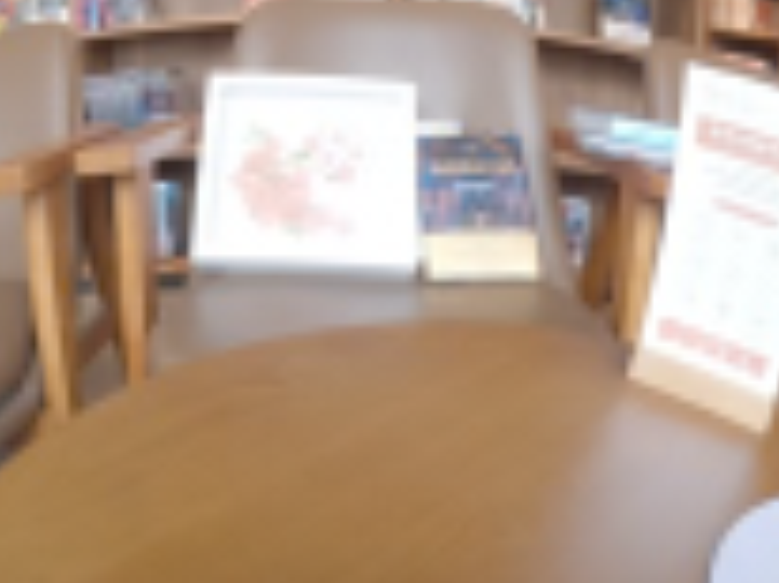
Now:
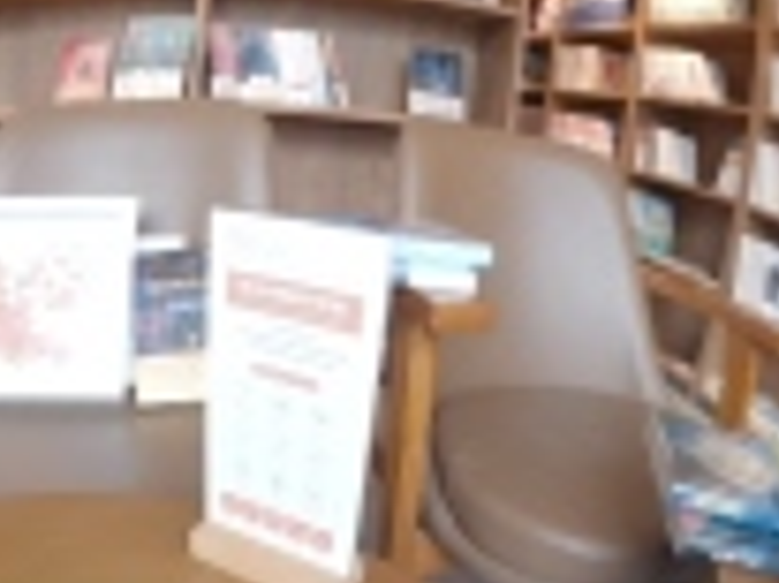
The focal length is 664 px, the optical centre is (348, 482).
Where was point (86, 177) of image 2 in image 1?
[354, 63]
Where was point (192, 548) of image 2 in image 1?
[633, 372]
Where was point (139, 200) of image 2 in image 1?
[416, 86]
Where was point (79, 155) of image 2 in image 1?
[343, 42]
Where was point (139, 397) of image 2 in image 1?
[431, 270]
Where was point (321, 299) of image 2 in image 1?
out of view
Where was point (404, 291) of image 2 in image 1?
hidden
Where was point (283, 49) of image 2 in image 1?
out of view
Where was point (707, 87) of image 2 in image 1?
out of view
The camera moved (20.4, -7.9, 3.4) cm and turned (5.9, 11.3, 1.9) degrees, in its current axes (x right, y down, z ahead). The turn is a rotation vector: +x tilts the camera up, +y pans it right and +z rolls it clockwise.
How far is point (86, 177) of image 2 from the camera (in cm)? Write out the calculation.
Same point in image 1: (354, 63)
Lens distortion: too large to triangulate
Depth by eye ≈ 84.4 cm
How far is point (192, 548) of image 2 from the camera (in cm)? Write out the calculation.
Same point in image 1: (633, 372)
Lens distortion: too large to triangulate
Depth by eye ≈ 42.7 cm
